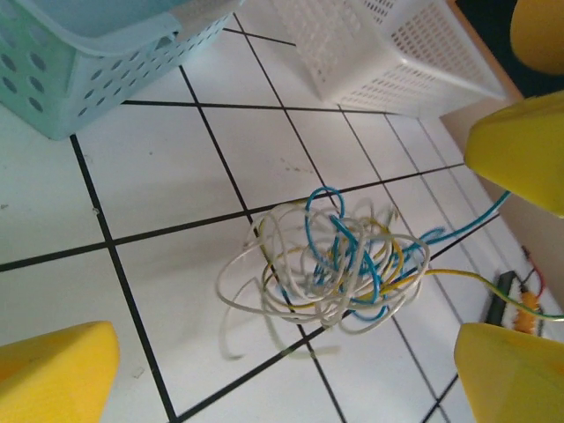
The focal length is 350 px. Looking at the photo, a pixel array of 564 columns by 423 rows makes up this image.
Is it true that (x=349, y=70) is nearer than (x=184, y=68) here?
No

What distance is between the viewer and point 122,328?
0.587 feet

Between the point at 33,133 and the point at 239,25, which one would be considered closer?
the point at 33,133

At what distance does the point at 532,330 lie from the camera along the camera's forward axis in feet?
1.29

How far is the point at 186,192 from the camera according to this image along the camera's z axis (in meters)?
0.24

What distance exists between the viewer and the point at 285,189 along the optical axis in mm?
299

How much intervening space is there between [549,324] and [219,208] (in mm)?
517

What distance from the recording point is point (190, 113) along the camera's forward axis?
0.28m

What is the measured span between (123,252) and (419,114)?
48.4cm

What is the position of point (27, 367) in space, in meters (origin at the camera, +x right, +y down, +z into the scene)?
(-0.050, 0.030, 0.068)

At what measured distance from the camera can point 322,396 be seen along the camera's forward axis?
0.748ft

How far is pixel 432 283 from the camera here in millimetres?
365

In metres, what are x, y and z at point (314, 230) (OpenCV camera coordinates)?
(0.028, 0.014, 0.293)

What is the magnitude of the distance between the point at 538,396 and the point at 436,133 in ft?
1.89

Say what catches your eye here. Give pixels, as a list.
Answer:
- cables [333,262]

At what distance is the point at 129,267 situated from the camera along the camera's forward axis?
7.67 inches

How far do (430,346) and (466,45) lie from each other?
0.48m
